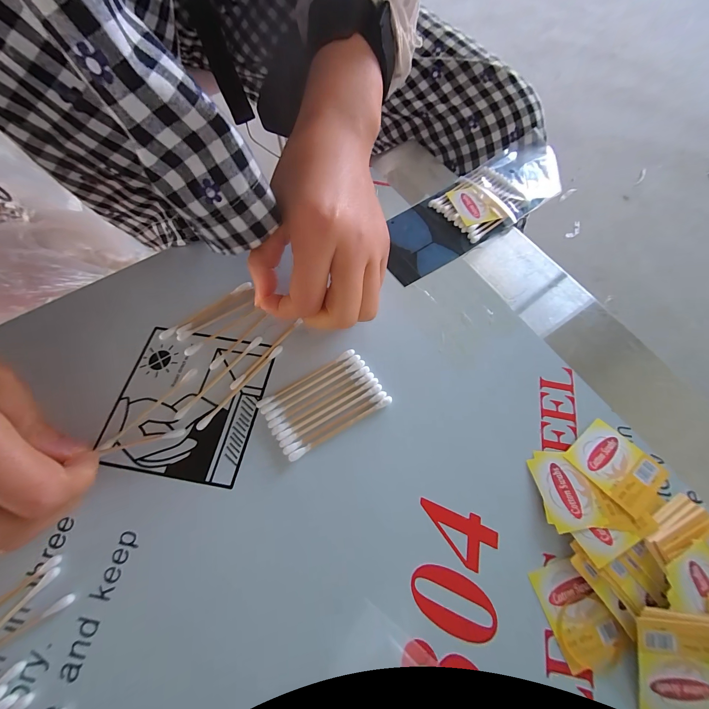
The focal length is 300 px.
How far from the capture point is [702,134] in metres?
0.969

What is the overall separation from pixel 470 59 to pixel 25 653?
0.507 meters

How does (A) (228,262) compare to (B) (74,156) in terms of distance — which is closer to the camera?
(B) (74,156)

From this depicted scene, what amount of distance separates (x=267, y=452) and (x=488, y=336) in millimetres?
169

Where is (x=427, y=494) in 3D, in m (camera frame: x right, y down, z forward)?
(0.042, 0.081, 0.175)

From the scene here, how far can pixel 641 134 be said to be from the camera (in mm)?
959

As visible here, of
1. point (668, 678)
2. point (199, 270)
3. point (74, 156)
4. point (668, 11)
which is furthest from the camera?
point (668, 11)

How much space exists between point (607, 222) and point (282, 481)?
1148 millimetres

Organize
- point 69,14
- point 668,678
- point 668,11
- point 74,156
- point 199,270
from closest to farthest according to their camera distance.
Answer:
point 69,14
point 668,678
point 74,156
point 199,270
point 668,11

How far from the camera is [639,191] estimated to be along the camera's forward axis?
0.879m

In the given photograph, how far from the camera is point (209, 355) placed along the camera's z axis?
8.05 inches

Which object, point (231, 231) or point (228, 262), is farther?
point (228, 262)

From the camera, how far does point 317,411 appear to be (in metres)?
0.191

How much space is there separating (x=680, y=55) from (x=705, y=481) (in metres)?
1.902

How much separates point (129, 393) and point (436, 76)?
1.212 ft

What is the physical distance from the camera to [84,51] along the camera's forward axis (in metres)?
0.101

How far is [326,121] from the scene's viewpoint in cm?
17.5

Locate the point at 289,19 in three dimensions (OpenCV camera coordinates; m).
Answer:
(-0.066, -0.339, 0.304)

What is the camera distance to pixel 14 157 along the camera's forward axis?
1.823 ft

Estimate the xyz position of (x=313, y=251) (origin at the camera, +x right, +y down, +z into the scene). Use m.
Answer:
(-0.022, -0.055, 0.161)

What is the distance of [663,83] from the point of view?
3.522ft

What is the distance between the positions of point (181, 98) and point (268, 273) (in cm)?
9.0

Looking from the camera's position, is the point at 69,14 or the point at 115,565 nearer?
the point at 69,14
